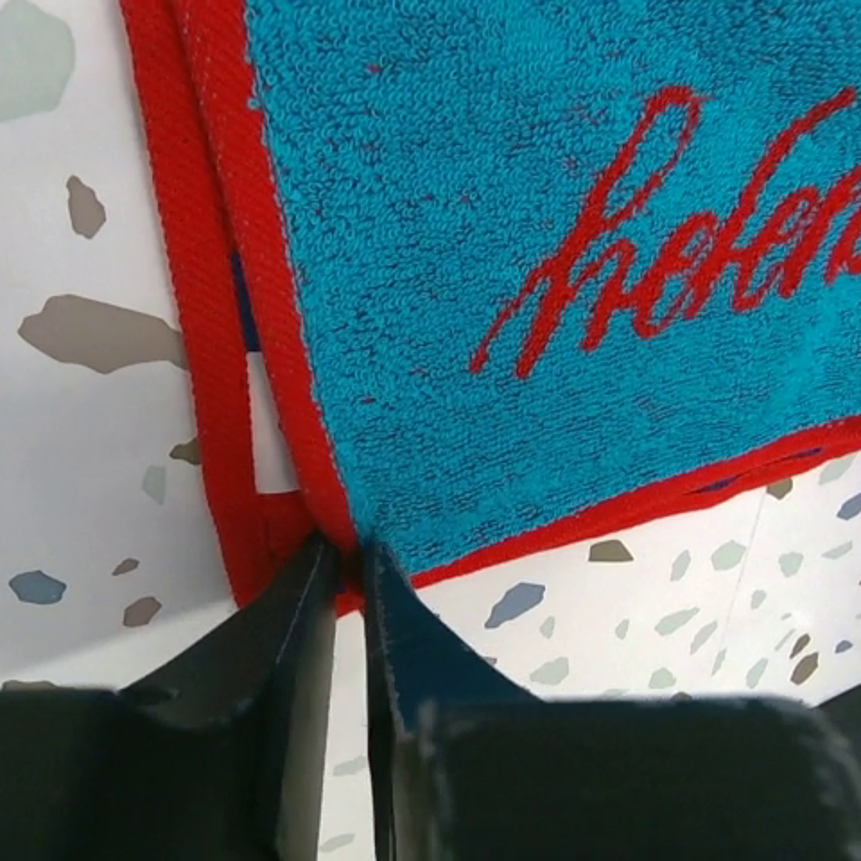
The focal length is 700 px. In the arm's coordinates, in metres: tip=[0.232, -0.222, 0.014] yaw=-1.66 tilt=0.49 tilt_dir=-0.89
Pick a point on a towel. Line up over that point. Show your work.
Towel: pixel (596, 264)
Spot straight below the gripper: (345, 548)
Gap right in the image ≈ 0.051 m
Gap up in the image ≈ 0.058 m
Image right, in the arm's axes = (cos(yaw), sin(yaw)) = (cos(-1.66), sin(-1.66)) = (-0.089, -0.996)
Image up, in the arm's axes = (-sin(yaw), cos(yaw)) = (0.996, -0.089)
Move = gap right × image right + gap up × image up = 0.051 × (-0.089, -0.996) + 0.058 × (0.996, -0.089) = (0.053, -0.056) m
New position = tip + move = (0.232, -0.222) + (0.053, -0.056) = (0.285, -0.278) m
Length of the move = √(0.053² + (-0.056)²) = 0.077 m
Lined up before moving (within 0.02 m)? 0.077 ≥ 0.02, so no
